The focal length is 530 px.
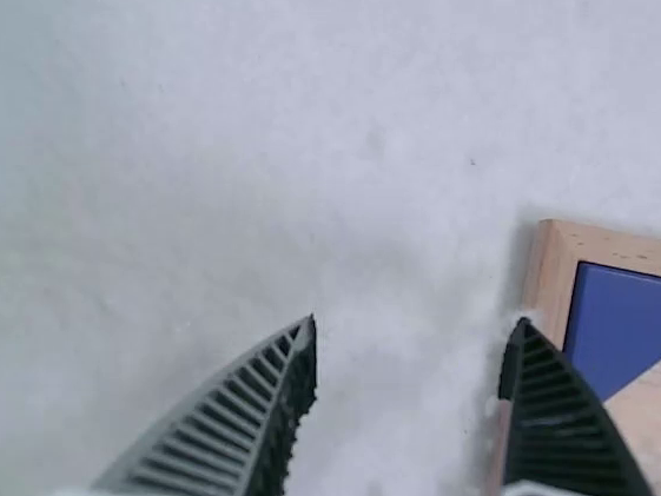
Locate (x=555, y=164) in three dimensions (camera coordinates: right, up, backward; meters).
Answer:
(0.061, 0.023, -0.145)

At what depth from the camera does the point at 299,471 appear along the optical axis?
0.470 ft

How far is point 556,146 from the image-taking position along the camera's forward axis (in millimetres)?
144

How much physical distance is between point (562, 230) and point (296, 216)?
70mm

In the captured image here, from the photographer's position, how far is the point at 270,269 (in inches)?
5.54

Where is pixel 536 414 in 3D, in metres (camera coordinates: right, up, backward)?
(0.038, -0.031, -0.100)

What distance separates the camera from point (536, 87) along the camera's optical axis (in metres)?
0.143

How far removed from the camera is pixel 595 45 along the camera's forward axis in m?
0.144

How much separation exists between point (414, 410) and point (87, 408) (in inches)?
3.34

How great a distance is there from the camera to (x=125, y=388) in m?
0.140

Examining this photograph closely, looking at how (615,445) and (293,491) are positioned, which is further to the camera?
(293,491)

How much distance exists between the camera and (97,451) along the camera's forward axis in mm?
141

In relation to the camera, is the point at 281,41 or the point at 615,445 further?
the point at 281,41

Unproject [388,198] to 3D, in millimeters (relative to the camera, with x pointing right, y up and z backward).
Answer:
(15, 13, -142)

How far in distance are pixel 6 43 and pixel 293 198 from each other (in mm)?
83

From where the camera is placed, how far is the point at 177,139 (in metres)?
0.138

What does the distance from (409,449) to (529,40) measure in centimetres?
11.4

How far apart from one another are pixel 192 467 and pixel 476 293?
0.087 m

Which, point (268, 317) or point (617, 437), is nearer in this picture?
point (617, 437)

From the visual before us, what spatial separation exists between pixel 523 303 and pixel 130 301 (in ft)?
0.340

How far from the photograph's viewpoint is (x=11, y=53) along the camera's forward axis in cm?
13.6
